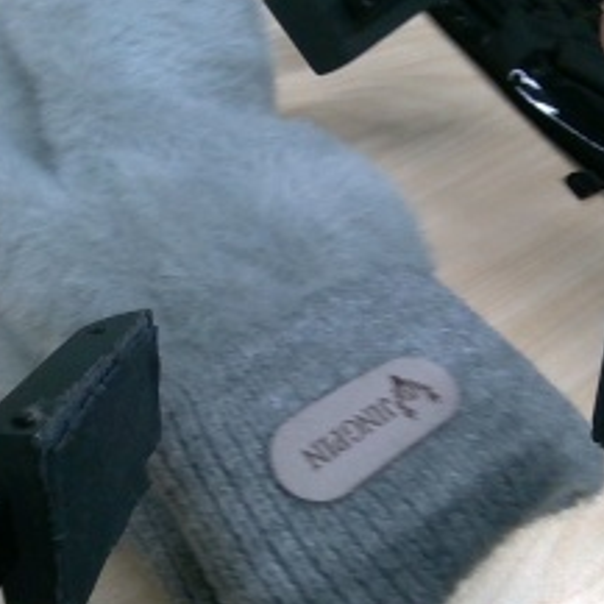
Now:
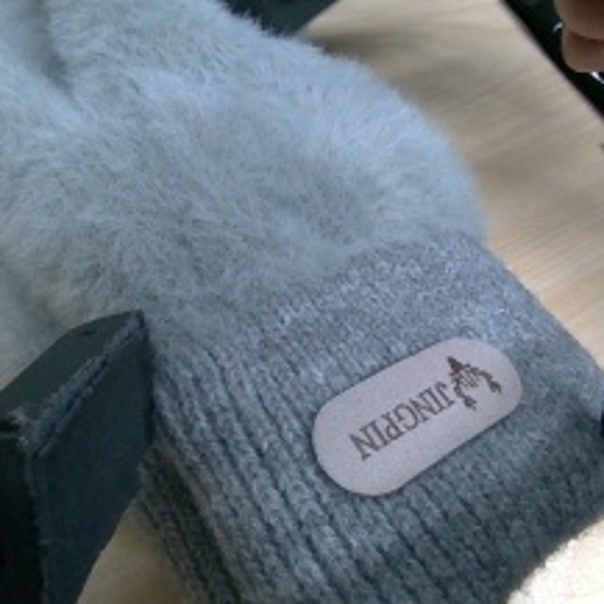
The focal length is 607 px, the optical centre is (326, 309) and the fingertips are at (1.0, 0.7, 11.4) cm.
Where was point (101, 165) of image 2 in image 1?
[82, 235]
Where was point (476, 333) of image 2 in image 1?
[420, 352]
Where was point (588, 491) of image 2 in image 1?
[528, 482]
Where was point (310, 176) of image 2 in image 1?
[264, 230]
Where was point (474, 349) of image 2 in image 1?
[416, 366]
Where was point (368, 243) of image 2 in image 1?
[320, 283]
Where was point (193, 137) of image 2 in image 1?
[160, 205]
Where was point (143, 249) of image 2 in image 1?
[119, 303]
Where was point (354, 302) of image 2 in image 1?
[309, 335]
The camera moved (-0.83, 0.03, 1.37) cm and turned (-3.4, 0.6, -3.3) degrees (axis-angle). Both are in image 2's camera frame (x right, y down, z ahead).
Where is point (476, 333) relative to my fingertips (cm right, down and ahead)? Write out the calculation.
Match in image 1: (420, 352)
Lens distortion: small
With the camera's turn undone = (420, 352) rotated by (3.4, -0.6, 3.3) degrees = (412, 321)
Parallax in x = 412 - 476 = -64 px
Pixels from centre = 412 - 326 = 86 px
Depth = (focal length × move right - pixels from centre × move ahead) / parallax = (607 × (-0.83) - 86 × 1.37) / (-64) = (-503.81 - 117.82) / (-64) = -621.63 / (-64) = 9.7 cm
Right of the camera = (x - centre x) × depth / focal length = (476 - 326) × 9.7 / 607 = 2.4 cm
Down from the camera = (y - centre y) × depth / focal length = (333 - 309) × 9.7 / 607 = 0.4 cm
From the fingertips = (right, down, depth) - fingertips = (2.4, 0.4, 9.7) - (1.0, 0.7, 11.4) = (1.4, -0.3, -1.7) cm
Between the fingers? yes
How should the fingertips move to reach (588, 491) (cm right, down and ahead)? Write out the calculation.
Match in image 1: (528, 482)
Lens distortion: small
With the camera's turn undone = (528, 482) rotated by (3.4, -0.6, 3.3) degrees = (509, 454)
Parallax in x = 509 - 588 = -79 px
Pixels from centre = 509 - 326 = 183 px
Depth = (focal length × move right - pixels from centre × move ahead) / parallax = (607 × (-0.83) - 183 × 1.37) / (-79) = (-503.81 - 250.71) / (-79) = -754.52 / (-79) = 9.6 cm
Right of the camera = (x - centre x) × depth / focal length = (588 - 326) × 9.6 / 607 = 4.1 cm
Down from the camera = (y - centre y) × depth / focal length = (491 - 309) × 9.6 / 607 = 2.9 cm
From the fingertips = (right, down, depth) - fingertips = (4.1, 2.9, 9.6) - (1.0, 0.7, 11.4) = (3.1, 2.2, -1.8) cm
Between the fingers? maybe
